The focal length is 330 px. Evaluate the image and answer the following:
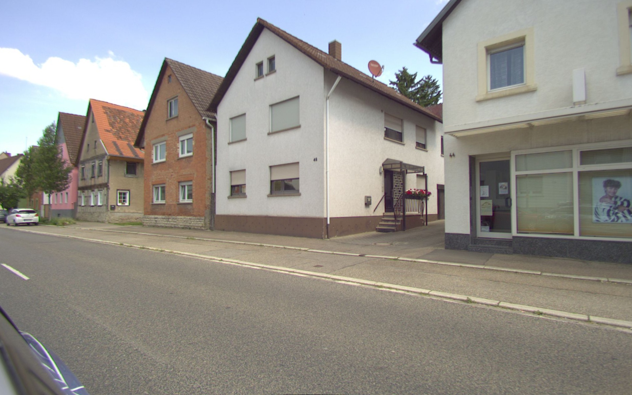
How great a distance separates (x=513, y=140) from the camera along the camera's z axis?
8.28m

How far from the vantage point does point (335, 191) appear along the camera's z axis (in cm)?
1300

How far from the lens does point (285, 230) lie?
13908mm

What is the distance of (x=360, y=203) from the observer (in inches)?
560

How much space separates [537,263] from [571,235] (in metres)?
1.08

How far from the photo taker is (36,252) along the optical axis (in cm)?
1149

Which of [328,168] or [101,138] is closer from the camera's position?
[328,168]

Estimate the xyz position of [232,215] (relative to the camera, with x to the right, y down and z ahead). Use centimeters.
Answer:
(-400, 92, 1677)

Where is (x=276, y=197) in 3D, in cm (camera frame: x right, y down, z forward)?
(-153, 6, 1445)

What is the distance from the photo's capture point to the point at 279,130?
47.6 ft

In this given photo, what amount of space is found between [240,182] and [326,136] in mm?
5895

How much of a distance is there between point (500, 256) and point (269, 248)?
6.83 metres

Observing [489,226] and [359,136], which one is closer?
[489,226]

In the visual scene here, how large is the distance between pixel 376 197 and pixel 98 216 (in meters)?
27.1

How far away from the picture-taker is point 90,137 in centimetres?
3271

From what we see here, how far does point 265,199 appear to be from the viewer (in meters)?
14.9

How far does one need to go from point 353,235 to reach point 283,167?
163 inches

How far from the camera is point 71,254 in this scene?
10773 millimetres

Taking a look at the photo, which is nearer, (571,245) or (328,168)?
(571,245)

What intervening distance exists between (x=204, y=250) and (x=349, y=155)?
6.75 metres

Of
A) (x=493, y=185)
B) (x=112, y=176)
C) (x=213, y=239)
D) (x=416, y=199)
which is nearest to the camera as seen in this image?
(x=493, y=185)

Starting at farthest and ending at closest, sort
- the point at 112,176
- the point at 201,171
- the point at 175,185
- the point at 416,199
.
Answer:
the point at 112,176 > the point at 175,185 > the point at 201,171 > the point at 416,199

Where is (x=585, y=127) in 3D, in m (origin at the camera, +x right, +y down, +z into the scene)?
(6.13, -1.50, 7.34)
